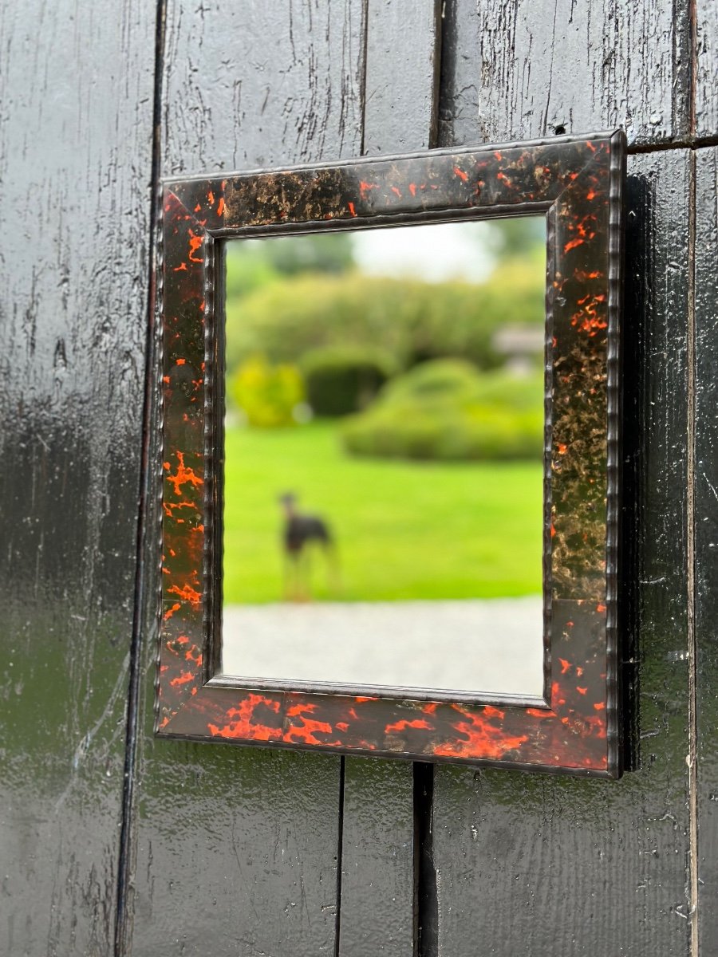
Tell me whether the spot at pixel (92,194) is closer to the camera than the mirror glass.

yes

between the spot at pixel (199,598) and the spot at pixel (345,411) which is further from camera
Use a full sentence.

Of the pair the spot at pixel (199,598) and the spot at pixel (345,411), the one farther out is the spot at pixel (345,411).

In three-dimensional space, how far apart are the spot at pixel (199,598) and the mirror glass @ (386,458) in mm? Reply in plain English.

Straight-line distance, the spot at pixel (199,598) to the mirror glass @ (386,458): 723 mm.

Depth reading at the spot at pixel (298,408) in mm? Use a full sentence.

Seen from the camera, the spot at pixel (298,408) lies at a depth of 1175 mm.

